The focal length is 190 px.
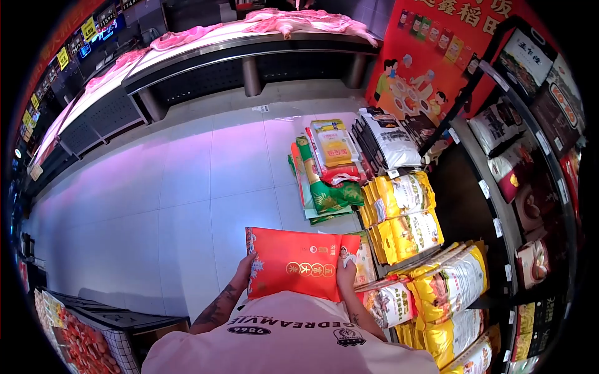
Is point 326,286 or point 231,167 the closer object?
point 326,286

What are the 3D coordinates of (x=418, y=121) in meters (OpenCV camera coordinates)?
(0.984, -0.578, 1.317)

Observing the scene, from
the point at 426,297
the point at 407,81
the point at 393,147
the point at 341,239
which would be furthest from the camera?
the point at 407,81

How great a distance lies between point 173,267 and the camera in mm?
1232

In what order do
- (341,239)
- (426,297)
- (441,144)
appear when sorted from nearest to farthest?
(341,239) → (426,297) → (441,144)

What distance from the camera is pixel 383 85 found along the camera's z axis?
5.802ft

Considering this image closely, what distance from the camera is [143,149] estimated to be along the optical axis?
153.5 centimetres

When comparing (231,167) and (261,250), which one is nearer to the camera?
(261,250)

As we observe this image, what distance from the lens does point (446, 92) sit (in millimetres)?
1040

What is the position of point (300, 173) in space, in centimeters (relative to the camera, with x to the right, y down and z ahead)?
(-0.7, -13.3, 147.4)

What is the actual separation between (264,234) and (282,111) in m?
1.756

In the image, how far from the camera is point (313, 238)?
0.615 metres

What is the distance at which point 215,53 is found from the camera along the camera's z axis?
1.360 metres

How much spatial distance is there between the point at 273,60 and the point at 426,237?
223.7 centimetres

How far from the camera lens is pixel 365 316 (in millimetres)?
430

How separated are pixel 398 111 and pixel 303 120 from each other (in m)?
1.026

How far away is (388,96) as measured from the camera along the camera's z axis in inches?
68.93

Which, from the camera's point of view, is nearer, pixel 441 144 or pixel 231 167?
pixel 441 144

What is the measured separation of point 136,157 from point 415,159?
8.323 ft

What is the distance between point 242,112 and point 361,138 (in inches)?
55.17

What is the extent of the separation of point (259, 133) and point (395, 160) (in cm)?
135.6

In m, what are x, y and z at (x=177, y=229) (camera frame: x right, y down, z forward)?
(-1.079, 0.347, 1.400)

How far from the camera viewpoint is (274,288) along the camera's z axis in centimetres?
54.3
